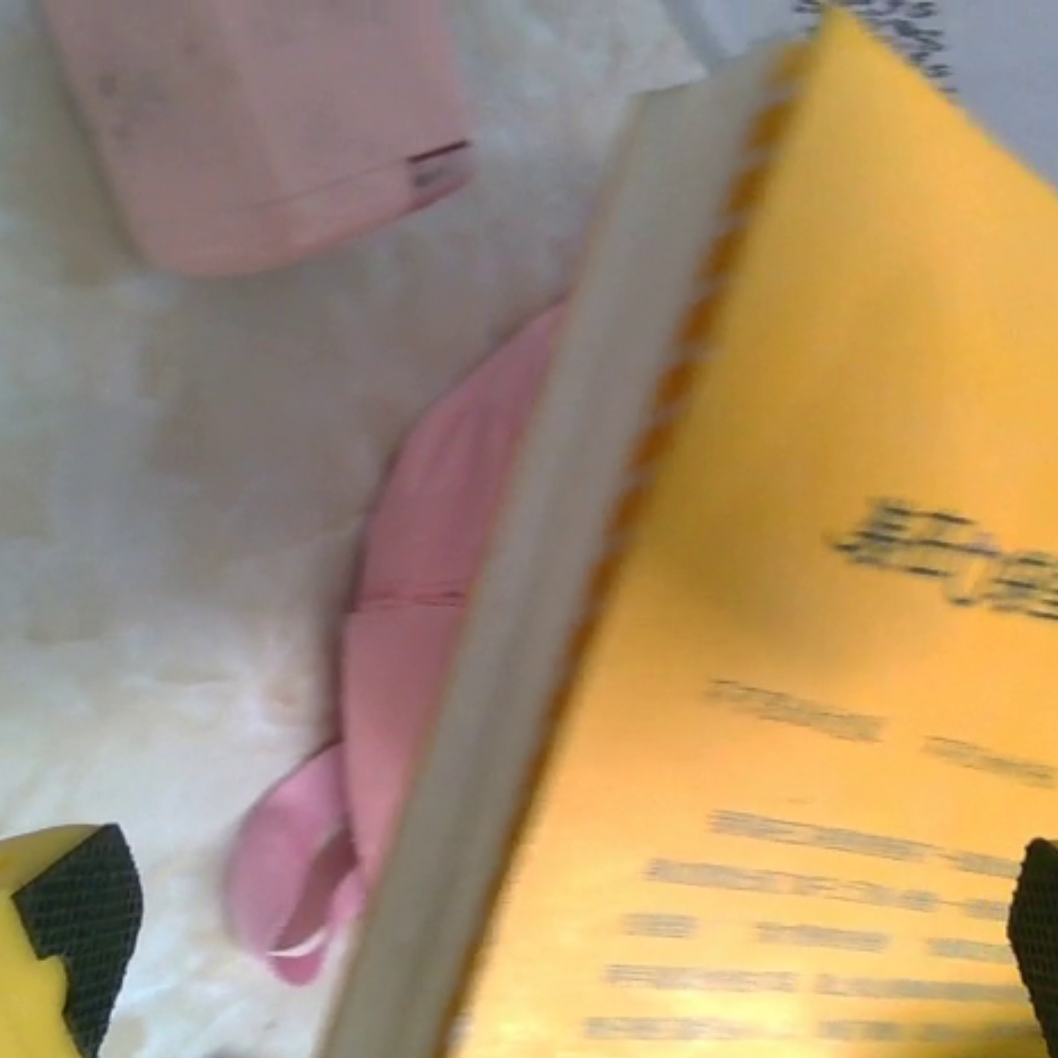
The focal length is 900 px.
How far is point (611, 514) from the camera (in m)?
0.102
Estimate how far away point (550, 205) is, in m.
0.365
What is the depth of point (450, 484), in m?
0.283
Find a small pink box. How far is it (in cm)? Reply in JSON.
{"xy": [269, 130], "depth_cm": 17.9}
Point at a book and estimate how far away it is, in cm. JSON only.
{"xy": [897, 534], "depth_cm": 11.3}
